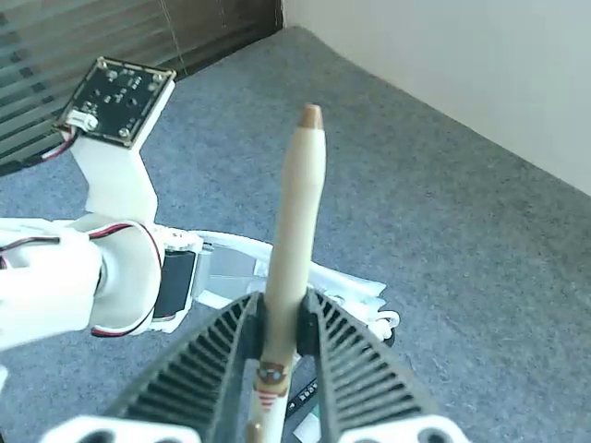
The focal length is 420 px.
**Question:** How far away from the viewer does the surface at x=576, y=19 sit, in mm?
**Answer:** Somewhere near 378 mm.

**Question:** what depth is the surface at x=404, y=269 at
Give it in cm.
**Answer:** 43.2 cm.

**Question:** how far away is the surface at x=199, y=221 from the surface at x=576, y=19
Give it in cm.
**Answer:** About 43.0 cm apart.

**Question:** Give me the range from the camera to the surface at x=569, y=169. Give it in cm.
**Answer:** About 47.3 cm from the camera.

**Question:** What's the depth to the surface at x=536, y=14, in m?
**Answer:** Roughly 0.403 m.

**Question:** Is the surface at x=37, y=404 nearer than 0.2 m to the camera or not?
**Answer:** nope

